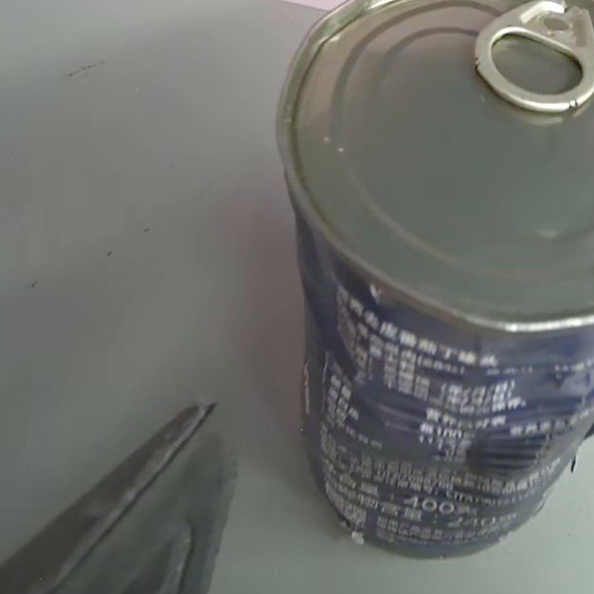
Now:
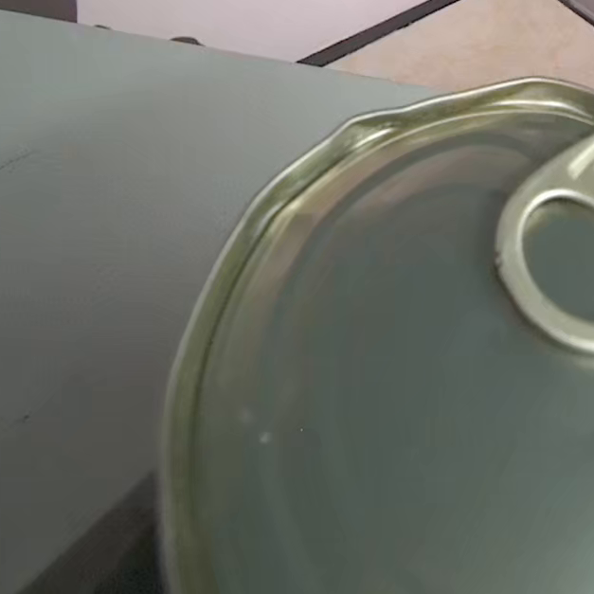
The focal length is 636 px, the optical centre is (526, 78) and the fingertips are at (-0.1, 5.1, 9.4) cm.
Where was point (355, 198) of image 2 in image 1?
[376, 34]
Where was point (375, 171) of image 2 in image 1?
[387, 20]
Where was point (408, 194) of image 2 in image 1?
[412, 32]
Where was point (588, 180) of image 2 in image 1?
[533, 25]
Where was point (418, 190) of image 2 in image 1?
[418, 30]
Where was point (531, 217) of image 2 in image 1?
[496, 43]
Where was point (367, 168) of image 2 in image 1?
[381, 19]
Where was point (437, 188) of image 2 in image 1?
[431, 29]
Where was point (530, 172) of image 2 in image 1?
[493, 19]
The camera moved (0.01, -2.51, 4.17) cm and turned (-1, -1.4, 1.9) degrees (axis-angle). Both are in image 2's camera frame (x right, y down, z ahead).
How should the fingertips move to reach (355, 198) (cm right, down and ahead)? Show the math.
In image 1: (376, 34)
Lens distortion: small
Corrected for the turn = (376, 34) rotated by (1, 1.4, -1.9) degrees = (391, 28)
Shift in y = 28 - 198 = -170 px
Pixels from centre = 28 - 78 = -50 px
Depth = (focal length * move down - pixels from centre * move ahead) / shift = (636 * (-2.51) - (-50) * 4.17) / (-170) = (-1596.36 - (-208.5)) / (-170) = -1387.86 / (-170) = 8.2 cm
Right of the camera = (x - centre x) * depth / focal length = (355 - 526) * 8.2 / 636 = -2.2 cm
Down from the camera = (y - centre y) * depth / focal length = (198 - 78) * 8.2 / 636 = 1.5 cm
Offset = (right, down, depth) - fingertips = (-2.2, 1.5, 8.2) - (-0.1, 5.1, 9.4) = (-2.1, -3.6, -1.2) cm
Is that point where the fingertips would close? no
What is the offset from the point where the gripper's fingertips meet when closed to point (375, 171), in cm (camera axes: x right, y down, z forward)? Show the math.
In image 1: (387, 20)
Lens distortion: small
Corrected for the turn = (387, 20) rotated by (1, 1.4, -1.9) degrees = (401, 13)
Shift in y = 13 - 171 = -158 px
Pixels from centre = 13 - 78 = -65 px
Depth = (focal length * move down - pixels from centre * move ahead) / shift = (636 * (-2.51) - (-65) * 4.17) / (-158) = (-1596.36 - (-271.05)) / (-158) = -1325.31 / (-158) = 8.4 cm
Right of the camera = (x - centre x) * depth / focal length = (375 - 526) * 8.4 / 636 = -2.0 cm
Down from the camera = (y - centre y) * depth / focal length = (171 - 78) * 8.4 / 636 = 1.2 cm
Offset = (right, down, depth) - fingertips = (-2.0, 1.2, 8.4) - (-0.1, 5.1, 9.4) = (-1.9, -3.9, -1.0) cm
Is that point where the fingertips would close? no
